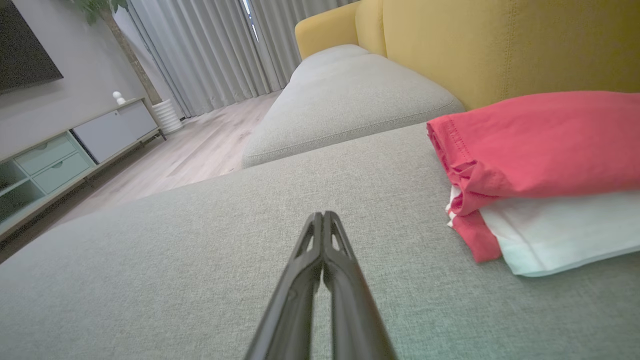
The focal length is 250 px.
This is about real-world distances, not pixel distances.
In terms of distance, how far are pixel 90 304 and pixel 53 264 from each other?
0.572 feet

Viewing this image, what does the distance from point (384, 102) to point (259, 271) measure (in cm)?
51.1

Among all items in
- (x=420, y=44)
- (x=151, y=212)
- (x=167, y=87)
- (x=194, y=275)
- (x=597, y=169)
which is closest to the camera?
(x=597, y=169)

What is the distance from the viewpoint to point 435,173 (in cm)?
25.0

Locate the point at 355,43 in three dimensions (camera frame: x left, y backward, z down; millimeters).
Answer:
(-332, -2322, -1489)

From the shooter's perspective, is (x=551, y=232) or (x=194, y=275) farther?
(x=194, y=275)

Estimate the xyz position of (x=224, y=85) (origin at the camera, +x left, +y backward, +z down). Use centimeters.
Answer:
(133.5, -341.0, -159.8)

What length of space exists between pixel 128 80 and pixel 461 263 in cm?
374.5

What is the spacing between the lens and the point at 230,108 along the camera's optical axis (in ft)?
10.788

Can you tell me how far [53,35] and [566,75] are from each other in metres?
3.499

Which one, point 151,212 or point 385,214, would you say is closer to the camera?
point 385,214

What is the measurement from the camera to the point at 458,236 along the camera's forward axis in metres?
0.181

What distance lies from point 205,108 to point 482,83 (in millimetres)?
3846

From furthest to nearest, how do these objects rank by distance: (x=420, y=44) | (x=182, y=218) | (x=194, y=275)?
(x=420, y=44) → (x=182, y=218) → (x=194, y=275)

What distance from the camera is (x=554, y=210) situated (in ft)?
0.486

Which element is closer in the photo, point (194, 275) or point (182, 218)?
point (194, 275)

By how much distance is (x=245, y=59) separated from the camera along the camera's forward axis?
3225mm

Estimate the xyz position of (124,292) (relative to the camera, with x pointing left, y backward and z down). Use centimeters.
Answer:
(18.8, -23.0, 8.9)

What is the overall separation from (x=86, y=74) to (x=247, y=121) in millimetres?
1651

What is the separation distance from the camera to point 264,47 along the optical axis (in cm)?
314.5

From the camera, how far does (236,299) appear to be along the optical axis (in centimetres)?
18.8

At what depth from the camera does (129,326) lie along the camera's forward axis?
0.197 metres

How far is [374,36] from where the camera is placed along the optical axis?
4.858ft
